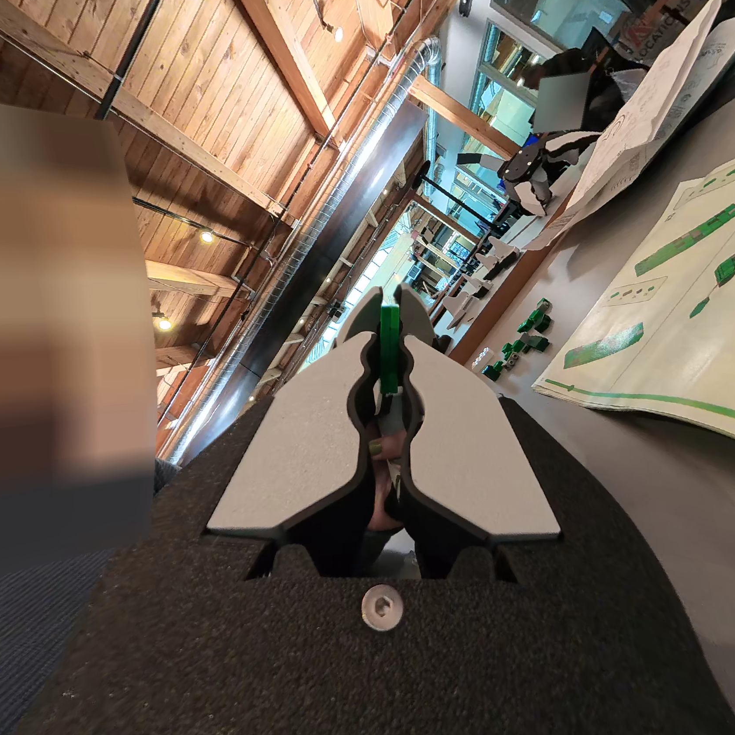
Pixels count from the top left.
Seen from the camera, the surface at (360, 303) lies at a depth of 20.0 cm.
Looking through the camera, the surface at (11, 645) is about 19.3 cm away.
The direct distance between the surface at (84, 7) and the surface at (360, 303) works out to 325.6 cm.
